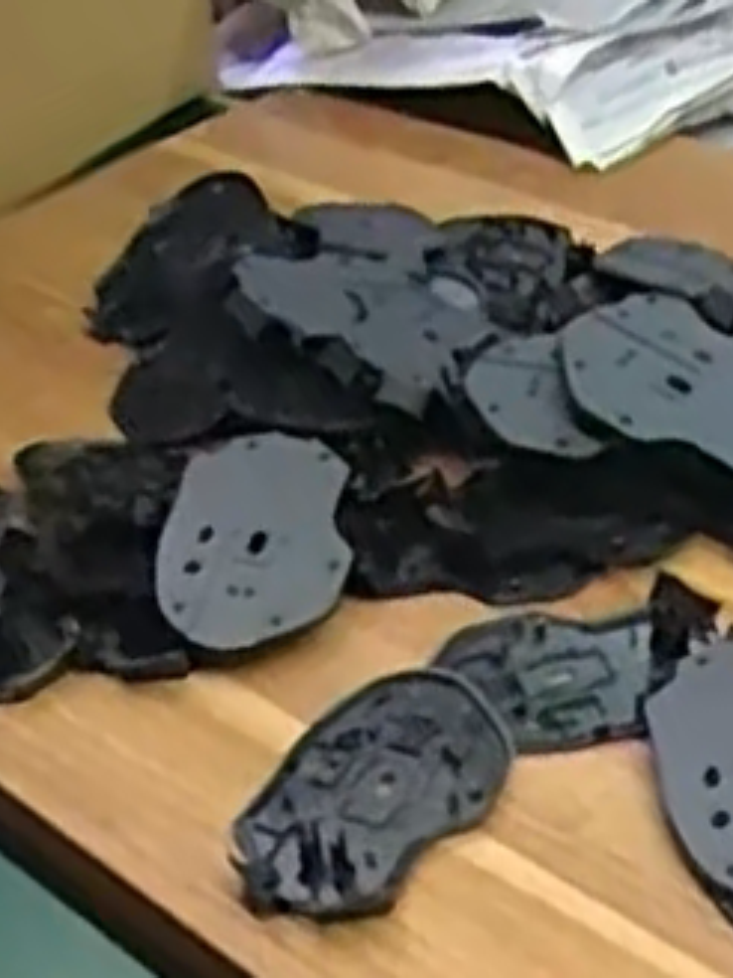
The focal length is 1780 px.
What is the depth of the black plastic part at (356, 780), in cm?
61.0
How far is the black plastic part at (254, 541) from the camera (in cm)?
71.1
